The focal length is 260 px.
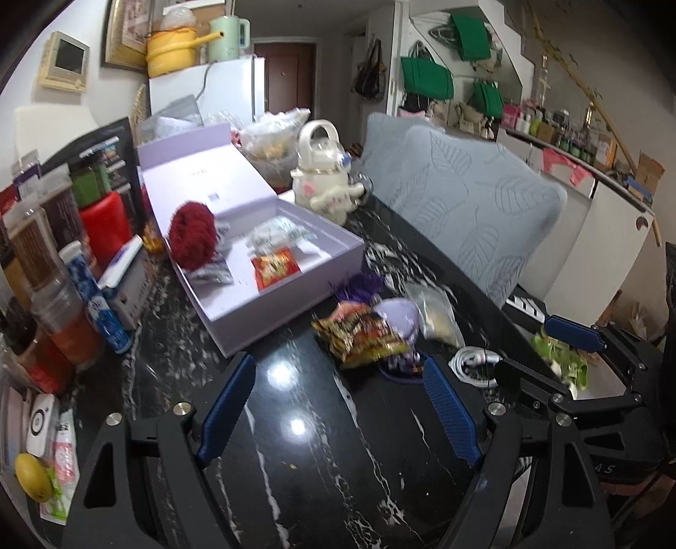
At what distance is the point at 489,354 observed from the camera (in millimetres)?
263

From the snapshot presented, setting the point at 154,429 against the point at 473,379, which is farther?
the point at 473,379

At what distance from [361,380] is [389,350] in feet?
0.14

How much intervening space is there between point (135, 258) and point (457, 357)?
438 millimetres

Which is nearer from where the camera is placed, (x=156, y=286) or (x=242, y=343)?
(x=242, y=343)

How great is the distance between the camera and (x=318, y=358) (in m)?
0.27

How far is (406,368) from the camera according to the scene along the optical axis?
25.0 centimetres

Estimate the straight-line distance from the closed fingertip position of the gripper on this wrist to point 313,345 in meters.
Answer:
0.16

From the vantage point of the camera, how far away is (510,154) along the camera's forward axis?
42.4cm

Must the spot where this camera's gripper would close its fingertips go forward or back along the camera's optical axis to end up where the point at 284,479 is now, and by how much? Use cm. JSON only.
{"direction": "forward", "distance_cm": 4.0}

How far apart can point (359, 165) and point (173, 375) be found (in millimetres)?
1058

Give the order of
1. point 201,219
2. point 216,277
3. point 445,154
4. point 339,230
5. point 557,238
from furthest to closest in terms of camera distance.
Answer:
point 557,238 → point 445,154 → point 339,230 → point 216,277 → point 201,219

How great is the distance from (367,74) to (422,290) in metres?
2.34

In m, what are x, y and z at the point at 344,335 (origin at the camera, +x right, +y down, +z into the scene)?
(0.007, 0.046, 0.240)

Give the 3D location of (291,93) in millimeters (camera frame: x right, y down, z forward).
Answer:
(-674, -2854, 3027)

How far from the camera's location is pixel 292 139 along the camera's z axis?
1.864 feet

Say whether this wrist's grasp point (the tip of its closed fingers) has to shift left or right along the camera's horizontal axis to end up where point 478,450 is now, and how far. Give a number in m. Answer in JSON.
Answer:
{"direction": "right", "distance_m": 0.043}

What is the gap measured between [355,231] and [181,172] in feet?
1.22

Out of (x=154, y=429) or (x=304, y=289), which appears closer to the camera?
(x=154, y=429)

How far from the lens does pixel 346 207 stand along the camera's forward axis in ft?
1.37

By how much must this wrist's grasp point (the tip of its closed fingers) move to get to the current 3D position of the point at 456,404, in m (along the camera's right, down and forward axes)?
(0.042, 0.007, -0.053)

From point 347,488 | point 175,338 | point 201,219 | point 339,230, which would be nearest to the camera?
point 347,488

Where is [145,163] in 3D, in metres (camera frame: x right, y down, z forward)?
(-0.400, -0.255, 0.386)

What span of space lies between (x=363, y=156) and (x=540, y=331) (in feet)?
4.41

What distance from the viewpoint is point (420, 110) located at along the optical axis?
161.3cm

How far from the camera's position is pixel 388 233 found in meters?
0.48

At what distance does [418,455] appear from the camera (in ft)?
0.62
